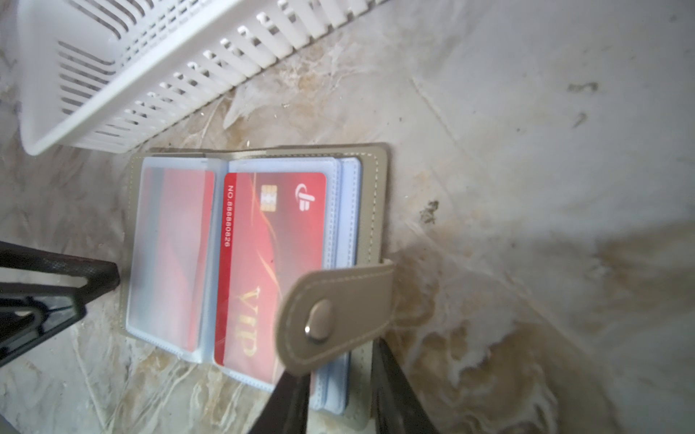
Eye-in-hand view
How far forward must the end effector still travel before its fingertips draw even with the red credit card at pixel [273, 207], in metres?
roughly 0.036 m
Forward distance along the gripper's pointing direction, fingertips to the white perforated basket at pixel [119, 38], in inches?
roughly 5.7 in
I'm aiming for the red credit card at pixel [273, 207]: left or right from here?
left
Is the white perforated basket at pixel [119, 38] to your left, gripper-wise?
yes
